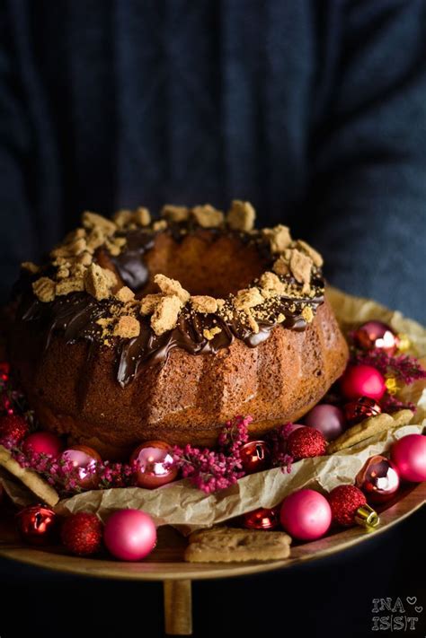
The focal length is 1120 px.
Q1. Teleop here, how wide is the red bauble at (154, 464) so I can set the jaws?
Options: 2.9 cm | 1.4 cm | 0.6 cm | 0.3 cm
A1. 2.9 cm

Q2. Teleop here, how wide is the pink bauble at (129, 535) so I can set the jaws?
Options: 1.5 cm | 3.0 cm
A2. 3.0 cm

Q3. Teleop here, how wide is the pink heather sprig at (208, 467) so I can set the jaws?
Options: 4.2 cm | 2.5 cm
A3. 2.5 cm

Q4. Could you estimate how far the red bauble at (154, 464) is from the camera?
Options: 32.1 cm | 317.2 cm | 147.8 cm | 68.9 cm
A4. 68.9 cm

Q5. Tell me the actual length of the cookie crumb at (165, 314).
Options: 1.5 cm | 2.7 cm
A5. 2.7 cm

